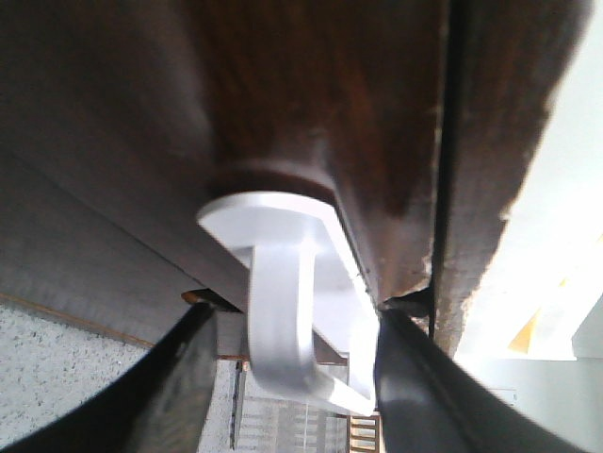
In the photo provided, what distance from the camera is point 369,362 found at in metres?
0.24

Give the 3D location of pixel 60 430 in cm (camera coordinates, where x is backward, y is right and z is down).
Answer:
(-6.2, -3.2, 3.0)

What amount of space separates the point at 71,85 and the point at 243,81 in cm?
2.8

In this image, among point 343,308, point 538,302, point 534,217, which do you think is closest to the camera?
point 534,217

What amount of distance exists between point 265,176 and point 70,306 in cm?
16.8

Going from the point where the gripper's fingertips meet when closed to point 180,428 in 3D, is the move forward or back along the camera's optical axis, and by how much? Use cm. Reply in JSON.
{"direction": "back", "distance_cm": 3.7}

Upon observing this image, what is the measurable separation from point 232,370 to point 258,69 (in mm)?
485

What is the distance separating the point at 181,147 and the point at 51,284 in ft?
0.43

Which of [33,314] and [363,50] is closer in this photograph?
[363,50]

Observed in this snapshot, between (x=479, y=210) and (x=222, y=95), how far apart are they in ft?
0.21

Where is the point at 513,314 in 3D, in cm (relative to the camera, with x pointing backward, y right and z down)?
(-20.3, 9.2, 4.6)

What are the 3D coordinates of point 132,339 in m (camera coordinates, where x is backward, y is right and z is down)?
(-0.307, -0.111, 0.086)

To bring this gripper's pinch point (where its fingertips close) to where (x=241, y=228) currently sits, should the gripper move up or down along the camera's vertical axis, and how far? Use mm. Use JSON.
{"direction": "up", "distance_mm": 28}

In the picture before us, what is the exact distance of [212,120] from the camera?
0.260ft

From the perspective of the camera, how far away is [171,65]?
6.9 centimetres

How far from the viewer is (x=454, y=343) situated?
0.24m

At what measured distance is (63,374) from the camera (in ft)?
0.89

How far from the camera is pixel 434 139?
7.9 centimetres

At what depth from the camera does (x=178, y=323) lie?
0.326 ft

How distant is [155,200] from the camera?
0.11 metres

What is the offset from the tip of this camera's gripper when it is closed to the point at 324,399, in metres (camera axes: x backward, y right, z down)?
(-0.004, 0.006, 0.016)

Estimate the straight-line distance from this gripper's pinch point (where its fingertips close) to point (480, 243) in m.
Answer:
0.05

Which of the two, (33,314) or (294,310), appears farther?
(33,314)

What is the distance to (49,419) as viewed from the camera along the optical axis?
0.26 m

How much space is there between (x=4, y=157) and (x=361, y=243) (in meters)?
0.08

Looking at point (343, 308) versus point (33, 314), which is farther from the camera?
point (33, 314)

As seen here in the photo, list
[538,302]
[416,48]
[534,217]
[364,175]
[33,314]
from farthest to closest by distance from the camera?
[33,314] → [538,302] → [534,217] → [364,175] → [416,48]
